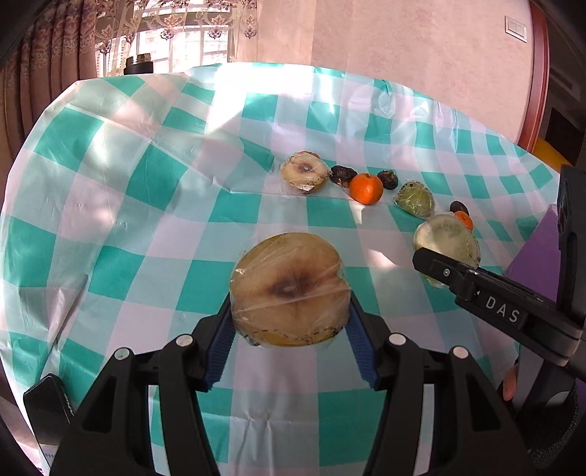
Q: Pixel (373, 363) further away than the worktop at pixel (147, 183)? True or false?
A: False.
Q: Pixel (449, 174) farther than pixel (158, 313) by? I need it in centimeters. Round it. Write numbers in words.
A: Twenty centimetres.
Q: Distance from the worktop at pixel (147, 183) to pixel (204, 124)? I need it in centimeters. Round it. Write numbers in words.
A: Thirteen centimetres.
